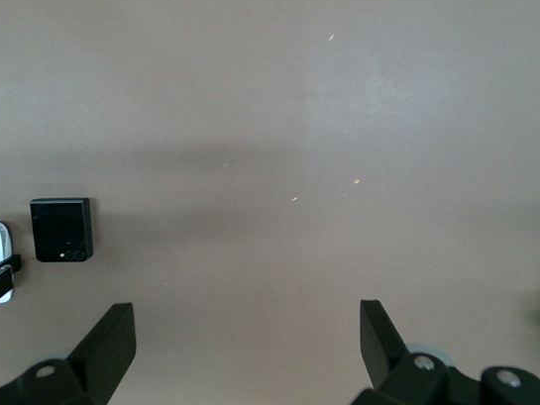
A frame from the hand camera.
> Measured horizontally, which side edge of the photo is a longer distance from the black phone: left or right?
right
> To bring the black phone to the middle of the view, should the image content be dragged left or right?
right
